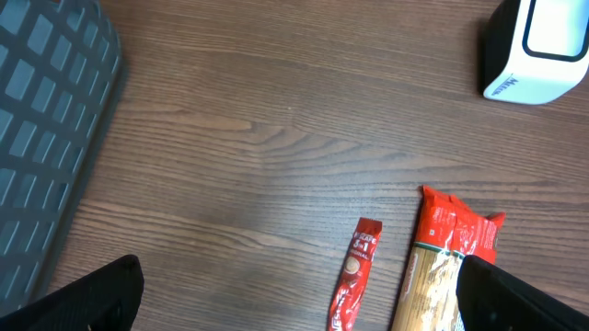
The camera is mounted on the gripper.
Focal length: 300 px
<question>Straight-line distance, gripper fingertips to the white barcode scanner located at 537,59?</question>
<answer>Measured at the fingertips, my distance to the white barcode scanner located at 537,59 is 37.7 centimeters.</answer>
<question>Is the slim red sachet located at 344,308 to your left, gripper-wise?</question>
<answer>no</answer>
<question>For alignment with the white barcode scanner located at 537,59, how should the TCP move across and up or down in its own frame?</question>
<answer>The sideways and vertical offset from the gripper's axis to the white barcode scanner located at 537,59 is 26.1 centimeters to the right and 3.6 centimeters up.</answer>
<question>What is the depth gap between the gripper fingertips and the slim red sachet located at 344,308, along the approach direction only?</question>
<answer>Measured along the approach axis, the fingertips are short of the slim red sachet located at 344,308 by 13.9 centimeters.</answer>
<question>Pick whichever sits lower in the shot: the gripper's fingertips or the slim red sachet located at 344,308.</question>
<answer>In the shot, the slim red sachet located at 344,308 appears lower than the gripper's fingertips.</answer>
